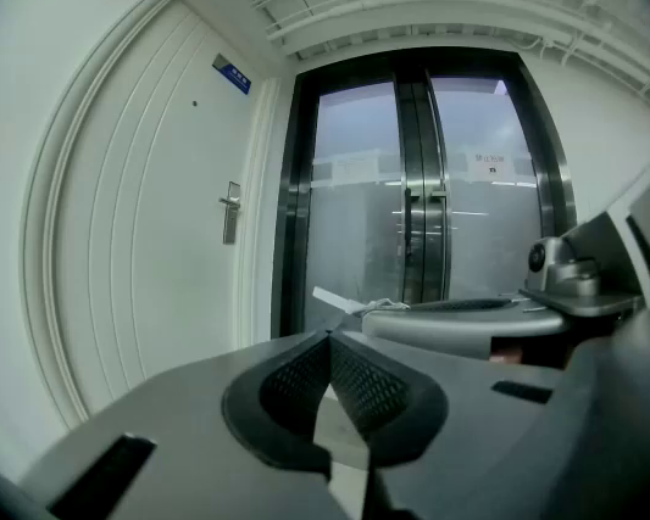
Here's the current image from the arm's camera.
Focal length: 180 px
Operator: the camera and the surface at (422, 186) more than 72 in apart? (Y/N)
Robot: N
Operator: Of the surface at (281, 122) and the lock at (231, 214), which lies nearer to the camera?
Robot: the lock at (231, 214)
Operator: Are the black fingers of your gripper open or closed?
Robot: Partly open.
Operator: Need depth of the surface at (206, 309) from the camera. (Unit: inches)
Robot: roughly 31.3 in
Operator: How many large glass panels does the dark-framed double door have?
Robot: It has two large glass panels.
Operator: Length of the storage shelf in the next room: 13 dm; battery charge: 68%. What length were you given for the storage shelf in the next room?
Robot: The storage shelf in the next room is 13 dm long.
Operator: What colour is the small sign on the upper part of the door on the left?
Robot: Blue.
